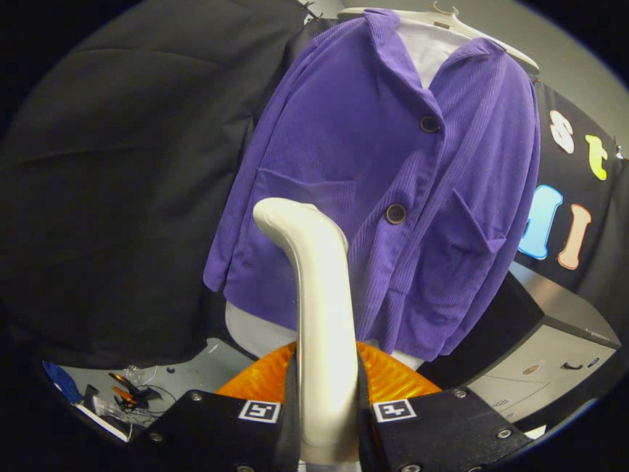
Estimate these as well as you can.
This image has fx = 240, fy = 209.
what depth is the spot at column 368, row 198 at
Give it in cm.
24.7 centimeters
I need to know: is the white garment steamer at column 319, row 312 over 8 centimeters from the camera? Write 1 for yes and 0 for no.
1
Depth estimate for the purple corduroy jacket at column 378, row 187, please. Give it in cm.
24.3 centimeters
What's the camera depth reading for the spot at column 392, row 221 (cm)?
23.1 centimeters
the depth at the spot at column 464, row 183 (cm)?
21.3 centimeters
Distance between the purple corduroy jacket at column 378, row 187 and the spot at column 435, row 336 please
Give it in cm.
23.4 centimeters
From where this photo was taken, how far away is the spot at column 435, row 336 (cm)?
26.2 centimeters
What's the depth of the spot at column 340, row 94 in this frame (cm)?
23.2 centimeters
